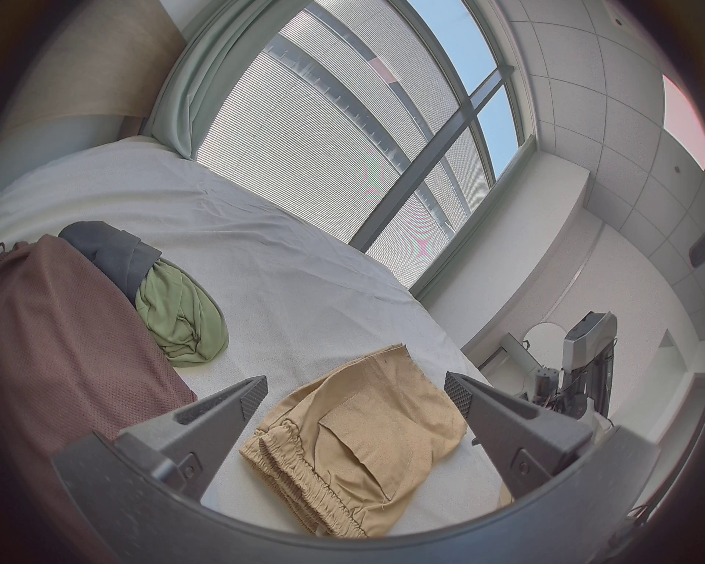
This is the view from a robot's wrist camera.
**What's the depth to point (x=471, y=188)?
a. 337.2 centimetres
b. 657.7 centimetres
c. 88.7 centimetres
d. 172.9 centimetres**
d

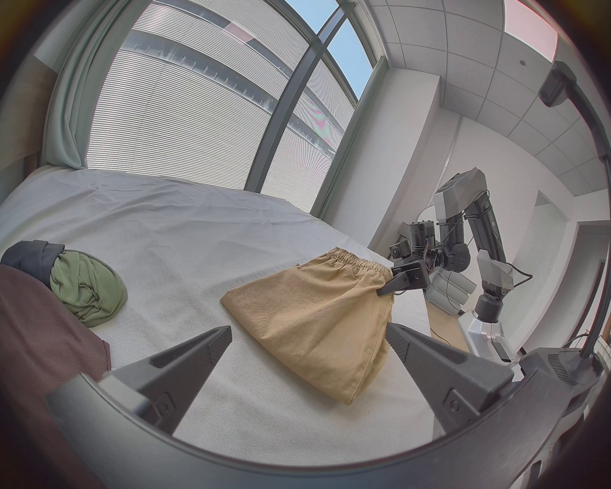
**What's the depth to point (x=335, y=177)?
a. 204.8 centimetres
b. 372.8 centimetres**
a

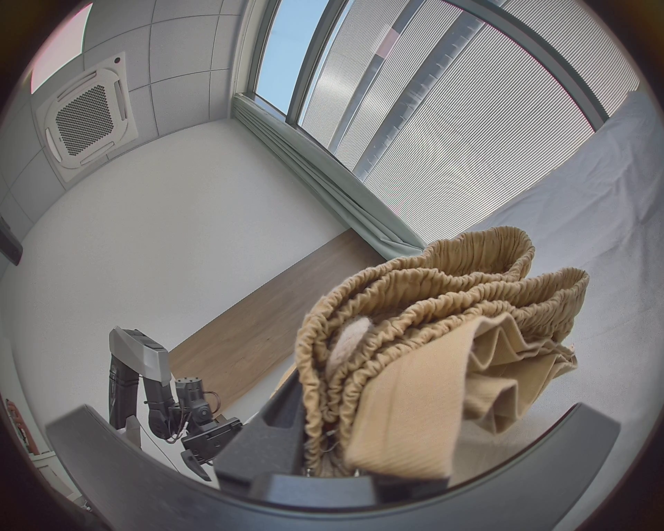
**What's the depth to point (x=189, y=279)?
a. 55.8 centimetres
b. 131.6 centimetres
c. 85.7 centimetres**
c

